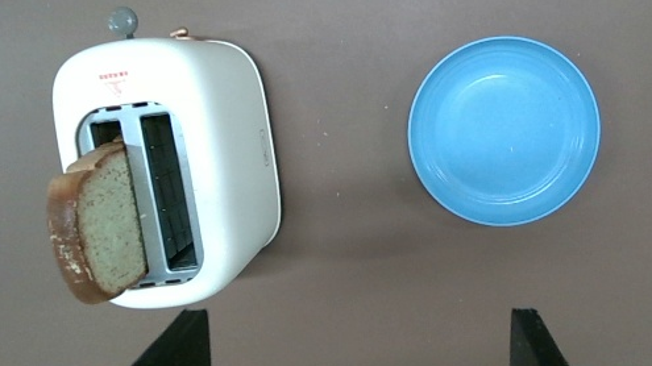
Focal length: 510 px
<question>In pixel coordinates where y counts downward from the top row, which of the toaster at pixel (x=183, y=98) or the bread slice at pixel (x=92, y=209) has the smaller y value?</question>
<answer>The toaster</answer>
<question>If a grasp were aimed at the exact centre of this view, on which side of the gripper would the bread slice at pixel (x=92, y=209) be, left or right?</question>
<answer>Left</answer>
